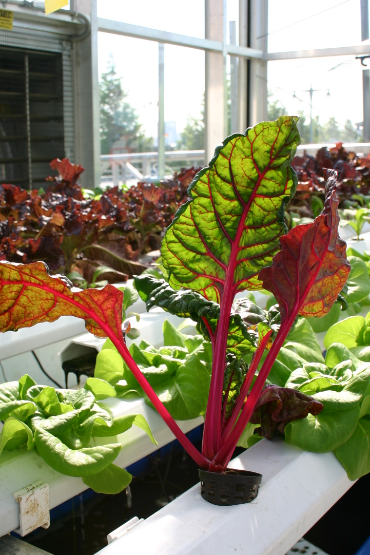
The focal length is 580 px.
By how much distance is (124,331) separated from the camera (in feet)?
2.31

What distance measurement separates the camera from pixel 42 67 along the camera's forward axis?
13.1 feet

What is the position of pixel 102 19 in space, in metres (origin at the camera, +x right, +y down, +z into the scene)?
(-0.67, -2.09, 4.64)

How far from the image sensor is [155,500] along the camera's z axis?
127cm

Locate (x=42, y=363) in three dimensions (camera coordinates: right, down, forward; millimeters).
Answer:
(-500, 303, 2039)

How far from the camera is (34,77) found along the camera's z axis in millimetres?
3916

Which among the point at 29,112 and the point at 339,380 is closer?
the point at 339,380

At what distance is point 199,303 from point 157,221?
4.77ft

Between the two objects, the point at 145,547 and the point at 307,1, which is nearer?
the point at 145,547

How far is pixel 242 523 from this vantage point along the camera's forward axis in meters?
0.56

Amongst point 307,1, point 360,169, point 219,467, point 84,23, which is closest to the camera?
point 219,467

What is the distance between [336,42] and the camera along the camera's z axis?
694 cm

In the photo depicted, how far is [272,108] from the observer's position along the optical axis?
7.65 m

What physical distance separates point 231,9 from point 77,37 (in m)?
3.66

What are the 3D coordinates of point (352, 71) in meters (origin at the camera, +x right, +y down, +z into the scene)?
(2.04, -2.51, 6.99)

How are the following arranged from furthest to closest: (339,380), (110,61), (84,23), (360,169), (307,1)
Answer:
(307,1) > (110,61) > (84,23) > (360,169) > (339,380)

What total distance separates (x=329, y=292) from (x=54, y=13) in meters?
3.89

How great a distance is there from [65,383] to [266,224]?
21.8 inches

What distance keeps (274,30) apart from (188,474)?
23.2 feet

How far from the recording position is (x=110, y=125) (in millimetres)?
5607

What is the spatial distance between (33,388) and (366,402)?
0.41 meters

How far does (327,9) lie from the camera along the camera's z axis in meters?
6.94

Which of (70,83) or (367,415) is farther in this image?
(70,83)
